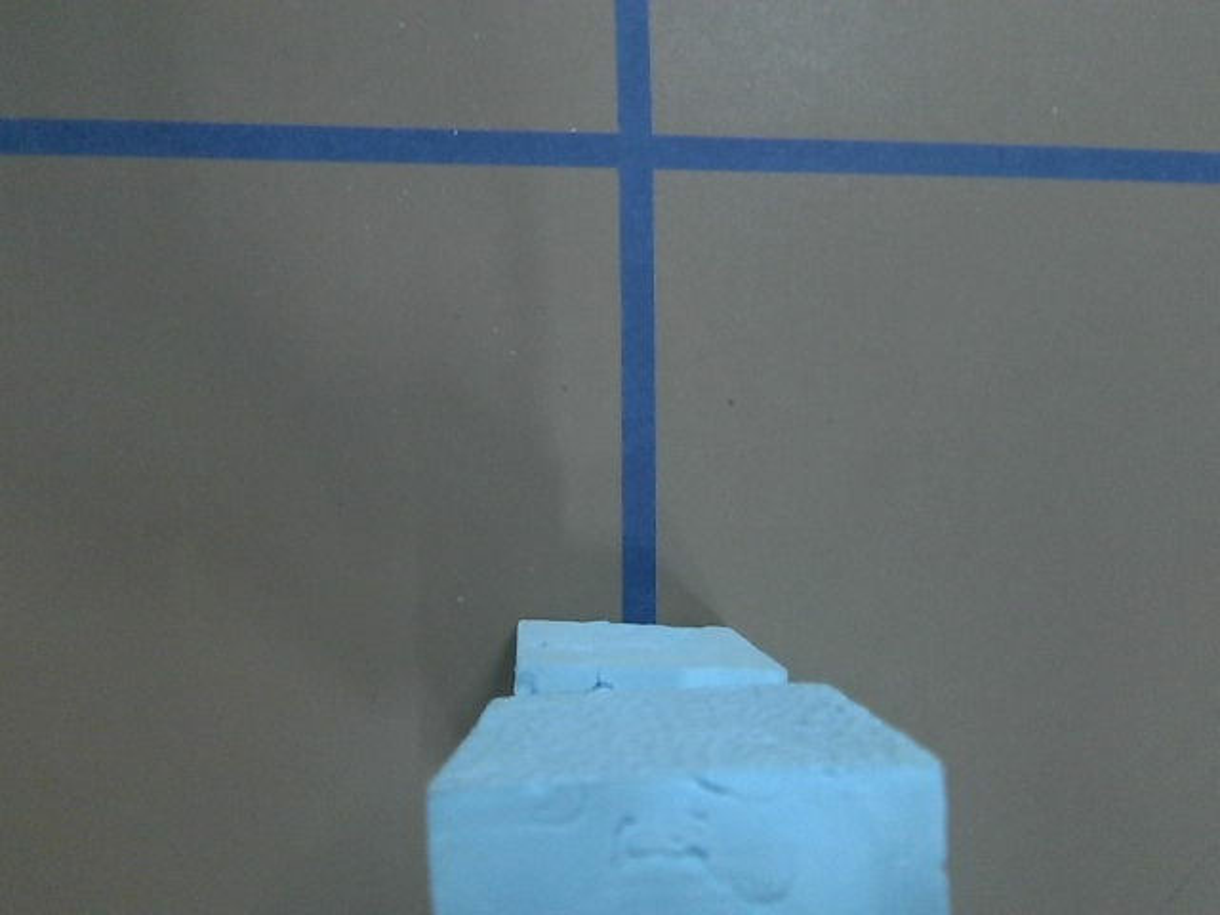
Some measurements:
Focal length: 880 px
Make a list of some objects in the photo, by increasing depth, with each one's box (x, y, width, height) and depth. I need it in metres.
light blue foam block: [429, 684, 520, 231], 0.099 m
light blue foam block: [515, 620, 272, 74], 0.205 m

